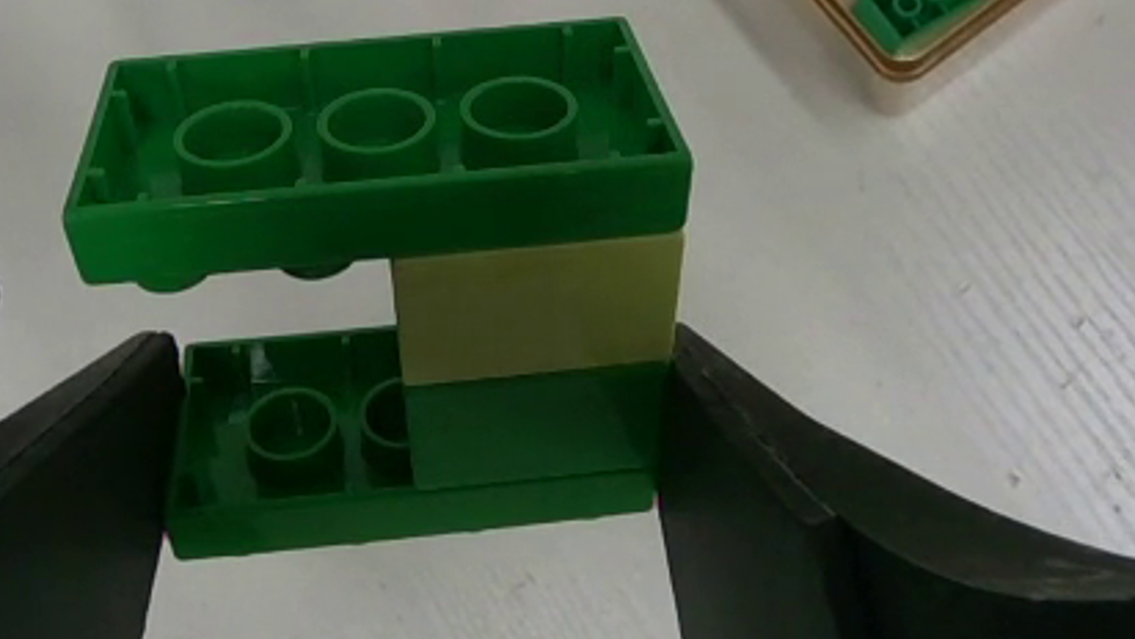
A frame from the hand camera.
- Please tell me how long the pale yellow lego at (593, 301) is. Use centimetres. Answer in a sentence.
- Lengthwise, the pale yellow lego at (593, 301) comes in at around 3.1 cm.
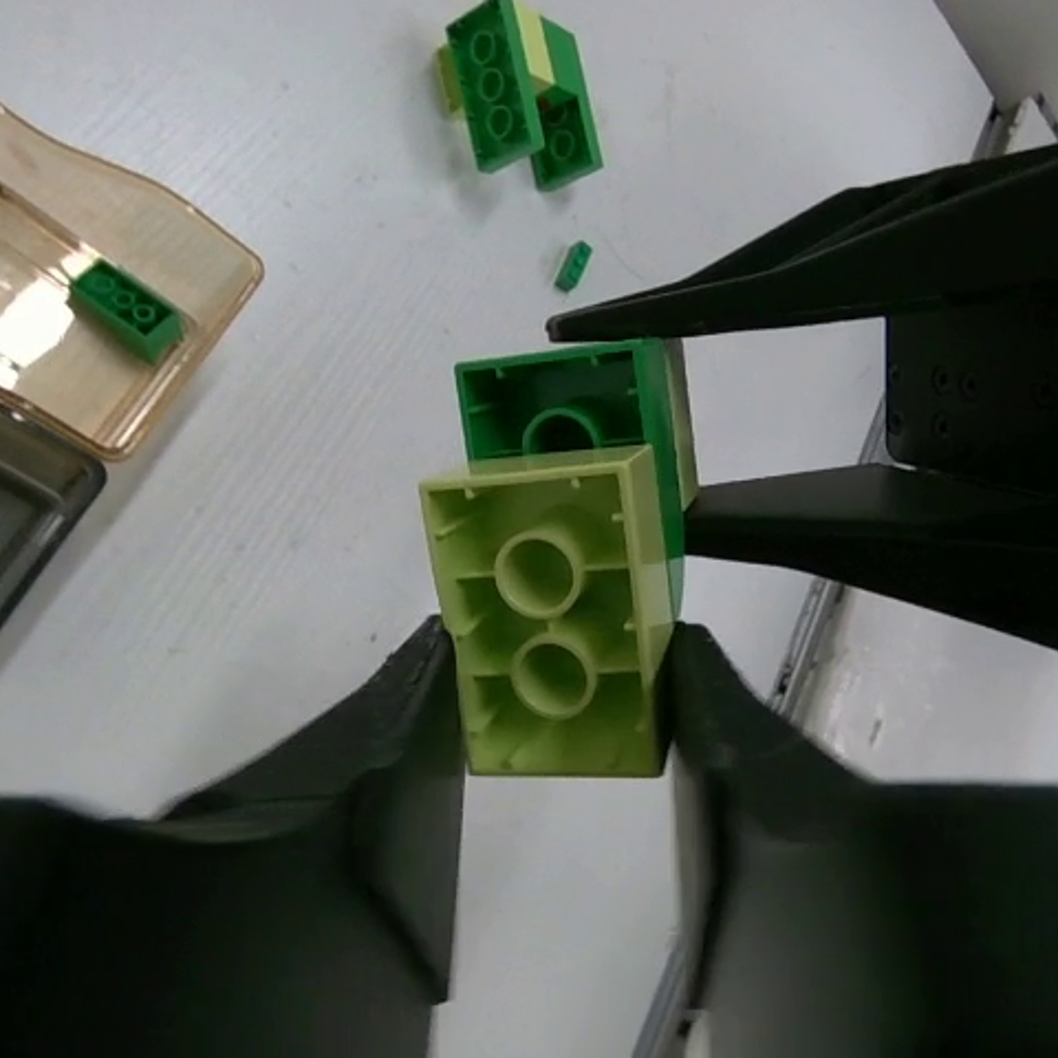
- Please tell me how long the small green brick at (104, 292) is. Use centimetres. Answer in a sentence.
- Lengthwise, the small green brick at (104, 292) comes in at around 3.6 cm.
